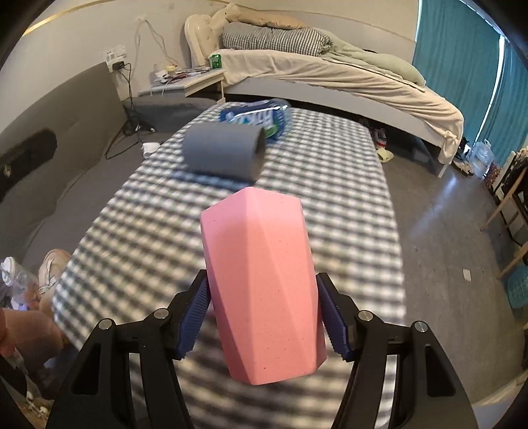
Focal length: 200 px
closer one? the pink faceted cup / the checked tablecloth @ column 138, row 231 the pink faceted cup
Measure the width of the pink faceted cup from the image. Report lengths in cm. 5.3 cm
